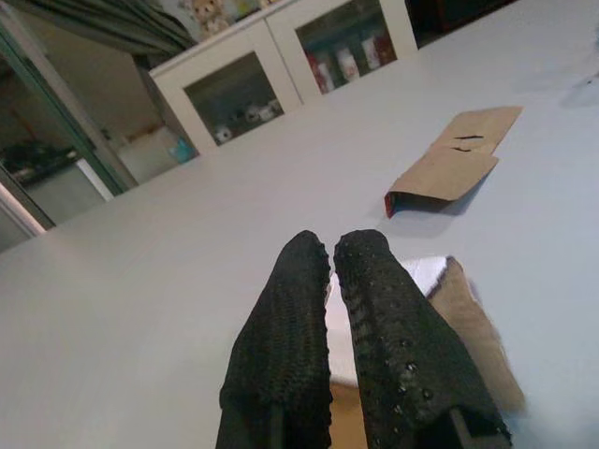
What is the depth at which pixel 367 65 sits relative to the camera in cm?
105.6

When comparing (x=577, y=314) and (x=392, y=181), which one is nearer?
(x=577, y=314)

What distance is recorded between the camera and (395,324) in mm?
63

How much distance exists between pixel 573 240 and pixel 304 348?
6.69 inches

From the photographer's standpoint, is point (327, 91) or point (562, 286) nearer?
point (562, 286)

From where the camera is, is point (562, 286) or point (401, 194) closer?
point (562, 286)

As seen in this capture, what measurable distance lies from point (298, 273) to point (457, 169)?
210 millimetres

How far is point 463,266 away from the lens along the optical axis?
0.192 m

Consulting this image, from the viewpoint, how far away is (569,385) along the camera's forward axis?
0.414 ft

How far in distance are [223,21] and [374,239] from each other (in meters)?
1.276

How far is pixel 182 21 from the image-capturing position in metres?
1.210

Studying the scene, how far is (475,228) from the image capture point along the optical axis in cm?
21.2

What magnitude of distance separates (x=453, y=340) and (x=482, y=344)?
3.43 inches

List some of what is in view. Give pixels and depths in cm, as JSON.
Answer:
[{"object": "scrap", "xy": [449, 310], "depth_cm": 14.6}]

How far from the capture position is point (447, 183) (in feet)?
0.790

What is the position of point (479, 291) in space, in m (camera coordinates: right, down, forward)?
(0.082, 0.032, 0.175)

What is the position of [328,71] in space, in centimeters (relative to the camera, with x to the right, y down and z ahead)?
(7.2, -42.4, 105.7)

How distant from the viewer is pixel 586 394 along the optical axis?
0.123 metres
